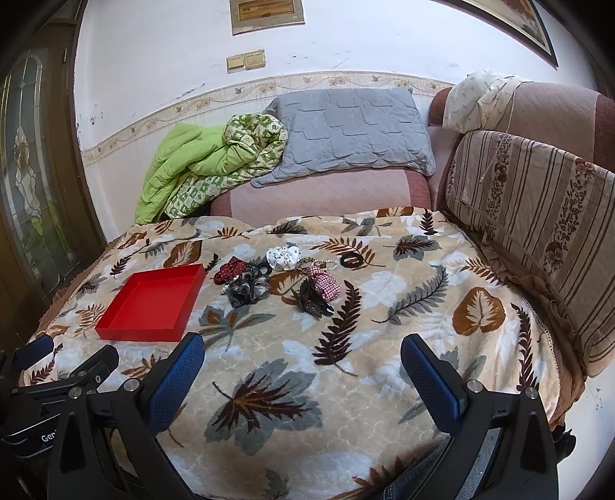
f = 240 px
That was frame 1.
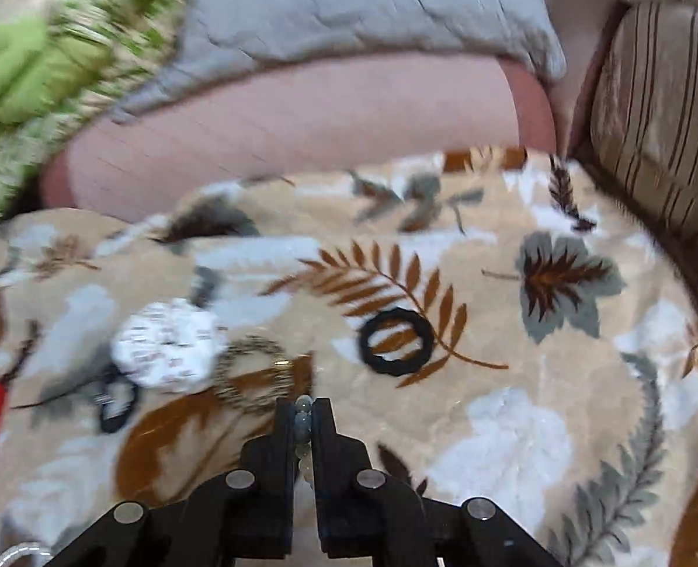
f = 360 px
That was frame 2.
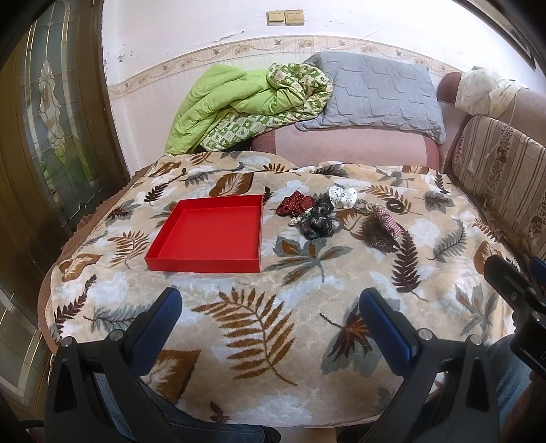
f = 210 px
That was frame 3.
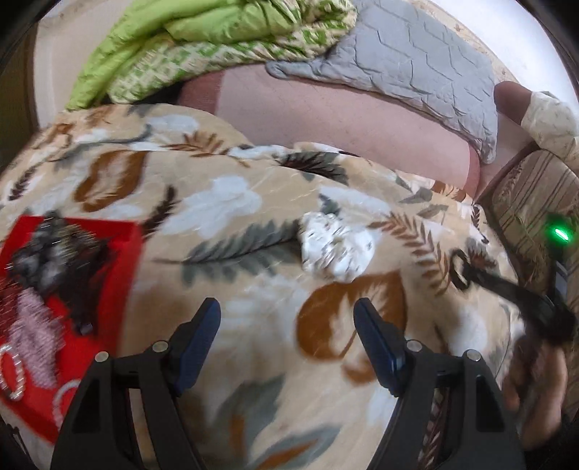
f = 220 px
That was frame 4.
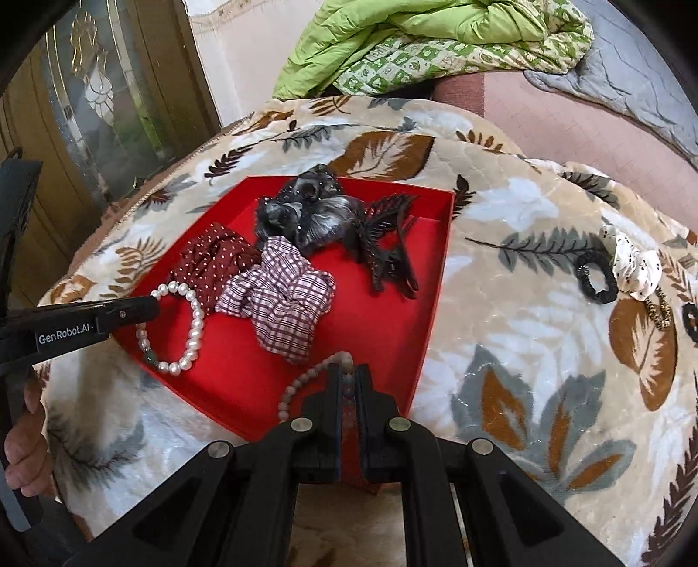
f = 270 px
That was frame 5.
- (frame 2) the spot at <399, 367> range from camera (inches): 9.8
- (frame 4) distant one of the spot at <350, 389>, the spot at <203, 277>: spot at <203, 277>
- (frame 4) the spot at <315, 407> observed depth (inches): 5.7
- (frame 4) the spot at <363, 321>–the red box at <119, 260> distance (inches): 7.7
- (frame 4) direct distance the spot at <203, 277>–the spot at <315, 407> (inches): 6.2
